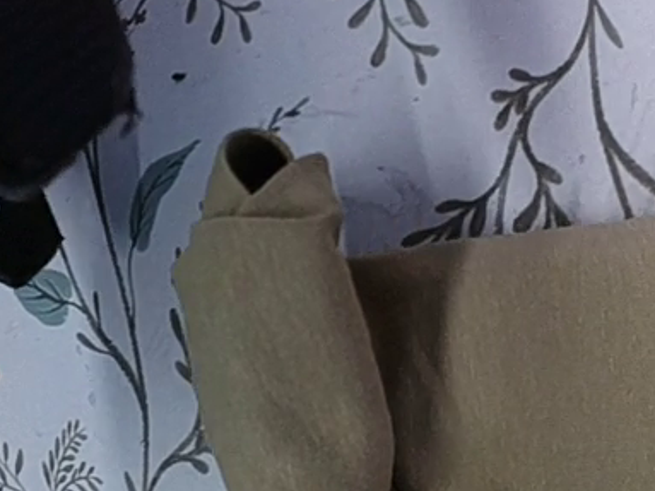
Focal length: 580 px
At what distance from the camera does the point at 640,52 appear? In mm, please. Roughly is fine. Format: JSON
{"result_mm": 97}
Could you tell me how far apart the point at 448,69 and the point at 70,235 really are? In mm, please. Roughly is fine. Format: JSON
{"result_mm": 100}
How far does the camera sit from the point at 127,243? In mm, please. Roughly is fine. Format: JSON
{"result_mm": 133}
Depth estimate for the point at 194,248, please. In mm, please. Roughly is fine. Format: JSON
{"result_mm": 80}
Camera distance of the point at 628,84? In mm, please. Roughly is fine. Format: JSON
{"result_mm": 98}
So which is further, the point at 448,69 or the point at 70,235? Format: JSON
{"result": "point at 70,235"}
distance camera the point at 413,178
In mm, please. Roughly is fine. Format: JSON
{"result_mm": 111}
Say how far the point at 640,52 is from the point at 127,243. In mm, please. Roughly is fine. Format: JSON
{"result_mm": 119}
